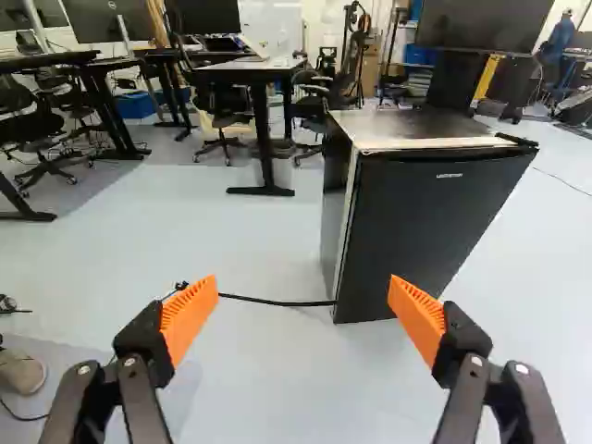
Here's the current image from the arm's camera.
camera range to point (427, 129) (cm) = 62.0
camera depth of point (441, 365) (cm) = 11.5
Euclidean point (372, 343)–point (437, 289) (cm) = 34.7
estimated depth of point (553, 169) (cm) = 222.6
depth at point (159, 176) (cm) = 205.4
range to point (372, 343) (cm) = 90.9
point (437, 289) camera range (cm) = 88.6
